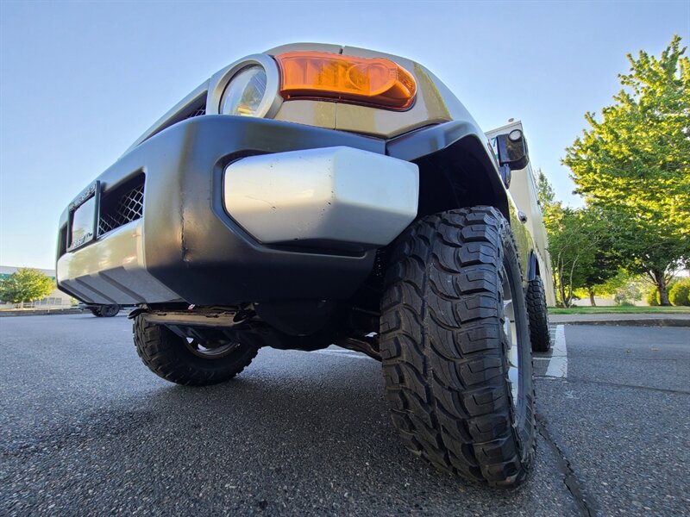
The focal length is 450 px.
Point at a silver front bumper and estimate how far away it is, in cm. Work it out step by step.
Pixel: (322, 196)
Opposite edges: (223, 194), (417, 197)
Size in the image = sqrt((417 - 223)^2 + (197 - 194)^2) = 194 px
True size ≈ 36.5 cm
Distance = focal length * true size / size in the image = 450 * 36.5 / 194 = 84.7 cm
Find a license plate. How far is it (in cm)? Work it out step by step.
Pixel: (84, 216)
Opposite edges: (75, 248), (93, 183)
Size in the image = sqrt((93 - 75)^2 + (248 - 183)^2) = 67 px
True size ≈ 18.8 cm
Distance = focal length * true size / size in the image = 450 * 18.8 / 67 = 126.3 cm
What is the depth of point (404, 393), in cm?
95.3
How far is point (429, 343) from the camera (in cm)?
93.8
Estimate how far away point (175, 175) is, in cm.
88.9
